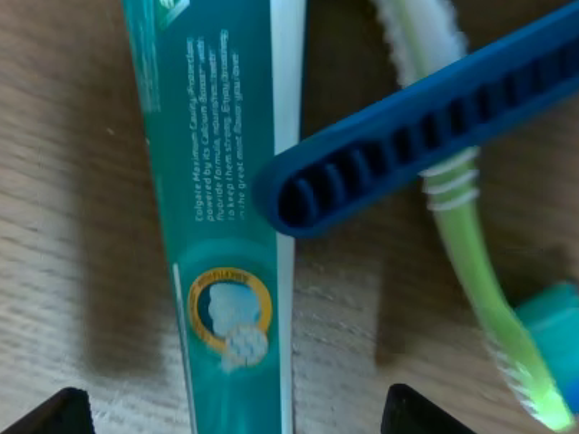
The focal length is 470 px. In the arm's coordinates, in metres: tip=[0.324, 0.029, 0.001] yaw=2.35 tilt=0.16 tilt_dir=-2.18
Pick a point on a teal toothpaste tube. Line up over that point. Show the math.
Teal toothpaste tube: at (216, 35)
Where the gripper would land: (219, 410)
Offset right in the picture ≈ 0.000 m
Offset up in the picture ≈ 0.071 m
Picture right, in the arm's axes = (cos(yaw), sin(yaw)) = (cos(2.35), sin(2.35)) = (-0.703, 0.711)
Picture up, in the arm's axes = (-sin(yaw), cos(yaw)) = (-0.711, -0.703)
Move = offset right * picture right + offset up * picture up = 0.000 * (-0.703, 0.711) + 0.071 * (-0.711, -0.703) = (-0.050, -0.050) m
Goal = tip + move = (0.324, 0.029) + (-0.050, -0.050) = (0.274, -0.021) m
Distance to move = sqrt((-0.050)^2 + (-0.050)^2) = 0.071 m
Already lined up (within 0.02 m)? 0.071 >= 0.02, so no
